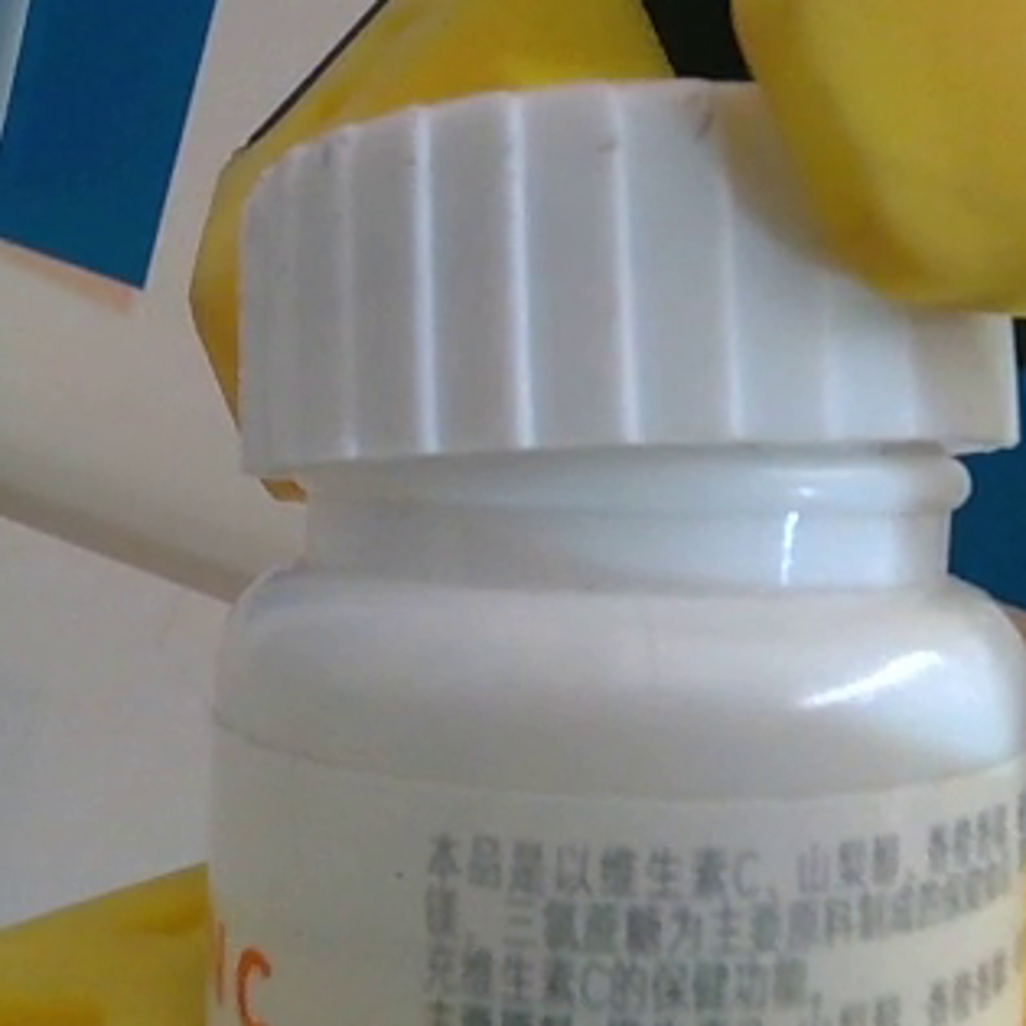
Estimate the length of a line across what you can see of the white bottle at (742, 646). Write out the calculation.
Actual size ~ 3.8 cm
Edges: (229, 646), (1021, 646)
Size in pixels = 1021 - 229 = 792 px
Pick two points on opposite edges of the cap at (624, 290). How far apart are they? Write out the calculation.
Actual size ~ 1.5 cm
Edges: (618, 87), (630, 448)
Size in pixels = sqrt((630 - 618)**2 + (448 - 87)**2) = 361 px
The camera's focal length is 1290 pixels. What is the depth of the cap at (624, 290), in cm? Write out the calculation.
Depth = focal length * actual size / size in pixels = 1290 * 1.5 / 361 = 5.4 cm
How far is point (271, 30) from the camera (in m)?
0.659
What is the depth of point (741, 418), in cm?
5.2
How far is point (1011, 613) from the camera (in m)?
0.665
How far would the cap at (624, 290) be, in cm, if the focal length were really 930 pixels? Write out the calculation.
Depth = focal length * actual size / size in pixels = 930 * 1.5 / 361 = 3.9 cm
